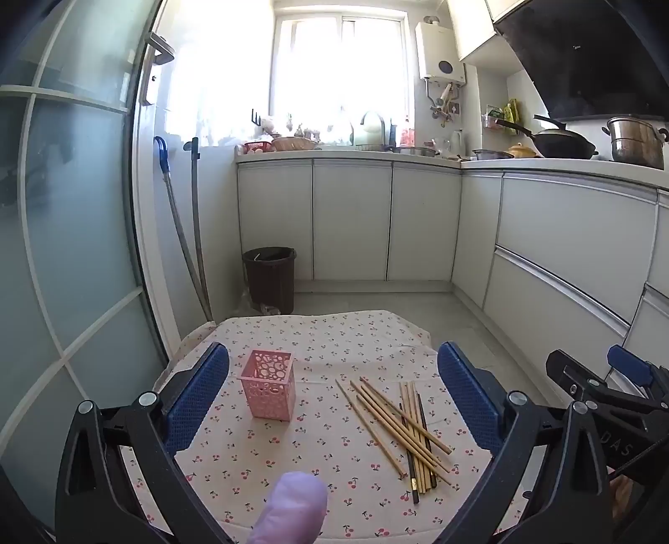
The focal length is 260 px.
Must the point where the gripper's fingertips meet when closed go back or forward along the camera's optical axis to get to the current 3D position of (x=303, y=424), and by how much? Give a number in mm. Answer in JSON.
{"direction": "forward", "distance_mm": 243}

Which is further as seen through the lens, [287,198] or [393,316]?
[287,198]

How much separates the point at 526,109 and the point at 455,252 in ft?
3.717

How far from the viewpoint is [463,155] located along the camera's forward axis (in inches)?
61.63

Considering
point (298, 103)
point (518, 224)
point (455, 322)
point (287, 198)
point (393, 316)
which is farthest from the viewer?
point (298, 103)

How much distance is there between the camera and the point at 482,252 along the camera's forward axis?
1.086 metres

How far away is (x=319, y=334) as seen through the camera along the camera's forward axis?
625 mm

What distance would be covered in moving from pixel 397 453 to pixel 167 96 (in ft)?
3.393

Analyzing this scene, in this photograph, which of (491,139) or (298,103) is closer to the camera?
(491,139)

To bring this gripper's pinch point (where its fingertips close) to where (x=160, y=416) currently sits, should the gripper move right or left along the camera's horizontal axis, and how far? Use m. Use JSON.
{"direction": "left", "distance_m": 0.058}

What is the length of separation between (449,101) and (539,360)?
1.801 m

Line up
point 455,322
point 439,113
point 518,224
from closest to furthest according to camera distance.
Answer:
point 518,224 → point 455,322 → point 439,113

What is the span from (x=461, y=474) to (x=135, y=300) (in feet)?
2.143

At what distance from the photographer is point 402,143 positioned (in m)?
1.711

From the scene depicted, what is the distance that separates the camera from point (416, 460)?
29.2cm

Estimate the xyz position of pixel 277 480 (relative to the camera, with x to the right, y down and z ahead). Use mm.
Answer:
(-80, 288, 267)

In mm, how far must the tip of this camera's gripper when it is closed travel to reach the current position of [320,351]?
451

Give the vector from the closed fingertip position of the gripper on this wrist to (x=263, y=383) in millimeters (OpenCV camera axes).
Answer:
(-104, 125, 211)

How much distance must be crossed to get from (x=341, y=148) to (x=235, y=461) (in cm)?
180.4

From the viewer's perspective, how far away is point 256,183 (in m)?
1.249

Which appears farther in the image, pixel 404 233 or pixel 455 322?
pixel 404 233

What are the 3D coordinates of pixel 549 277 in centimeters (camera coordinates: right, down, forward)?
(71.0, 1.5, 63.4)

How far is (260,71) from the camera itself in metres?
1.352

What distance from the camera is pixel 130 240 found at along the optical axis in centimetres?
39.3

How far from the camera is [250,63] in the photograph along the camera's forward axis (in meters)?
1.137

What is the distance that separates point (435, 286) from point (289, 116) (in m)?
1.589

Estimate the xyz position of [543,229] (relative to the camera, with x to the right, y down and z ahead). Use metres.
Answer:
(0.709, -0.148, 0.652)
